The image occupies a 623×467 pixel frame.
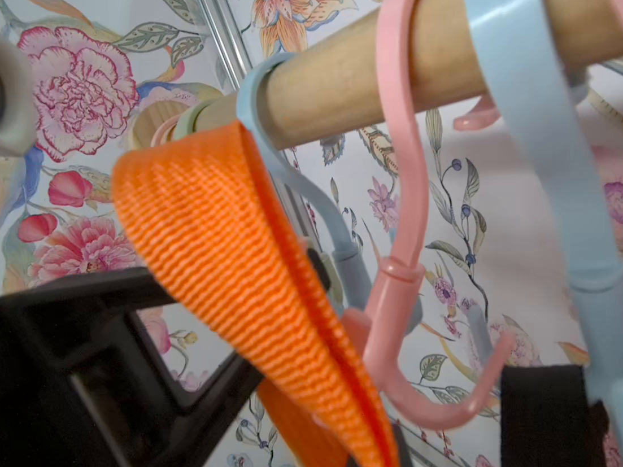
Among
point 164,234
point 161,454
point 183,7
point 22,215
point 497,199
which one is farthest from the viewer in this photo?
point 183,7

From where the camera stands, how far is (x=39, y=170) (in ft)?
1.790

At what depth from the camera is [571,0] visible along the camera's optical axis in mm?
60

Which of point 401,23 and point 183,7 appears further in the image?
point 183,7

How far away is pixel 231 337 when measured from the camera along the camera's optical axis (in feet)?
0.248

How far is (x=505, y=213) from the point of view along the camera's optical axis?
0.345m

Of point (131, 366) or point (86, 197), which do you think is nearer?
point (131, 366)

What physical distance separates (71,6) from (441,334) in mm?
636

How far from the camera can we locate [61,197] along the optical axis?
1.822 feet

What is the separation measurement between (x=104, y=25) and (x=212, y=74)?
14.1 centimetres

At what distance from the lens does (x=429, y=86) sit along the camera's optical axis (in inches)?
3.60

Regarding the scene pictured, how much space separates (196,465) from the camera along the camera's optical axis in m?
0.103

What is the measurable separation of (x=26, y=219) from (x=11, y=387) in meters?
0.544

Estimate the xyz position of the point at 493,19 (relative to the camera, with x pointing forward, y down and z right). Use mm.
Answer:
(68, -39, 36)

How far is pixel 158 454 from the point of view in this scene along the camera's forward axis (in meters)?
0.098

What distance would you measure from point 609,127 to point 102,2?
2.048 ft

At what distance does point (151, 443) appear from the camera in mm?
99

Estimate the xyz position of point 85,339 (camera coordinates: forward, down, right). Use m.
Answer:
(0.095, 0.022, -0.049)

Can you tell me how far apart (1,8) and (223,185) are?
2.035 feet

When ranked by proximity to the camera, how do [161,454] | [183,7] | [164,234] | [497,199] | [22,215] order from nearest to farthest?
1. [164,234]
2. [161,454]
3. [497,199]
4. [22,215]
5. [183,7]

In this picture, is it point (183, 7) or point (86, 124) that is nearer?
point (86, 124)

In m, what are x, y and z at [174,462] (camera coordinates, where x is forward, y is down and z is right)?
(0.099, 0.052, -0.032)

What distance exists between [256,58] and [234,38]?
1.84 inches
